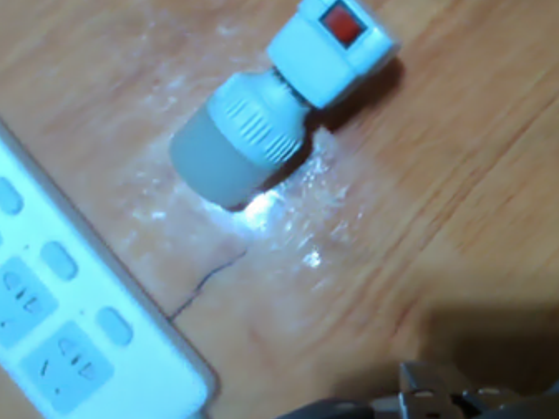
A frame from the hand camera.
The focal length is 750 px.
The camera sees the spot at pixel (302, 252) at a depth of 15.8 inches.
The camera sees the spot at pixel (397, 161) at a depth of 15.7 inches.
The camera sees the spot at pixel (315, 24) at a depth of 12.9 inches.
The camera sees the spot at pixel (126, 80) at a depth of 16.1 inches.
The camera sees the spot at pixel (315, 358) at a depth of 15.7 inches.
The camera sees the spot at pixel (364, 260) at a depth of 15.7 inches.
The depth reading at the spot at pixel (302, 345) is 15.7 inches.
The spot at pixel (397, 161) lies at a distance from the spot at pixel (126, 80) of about 6.0 inches.
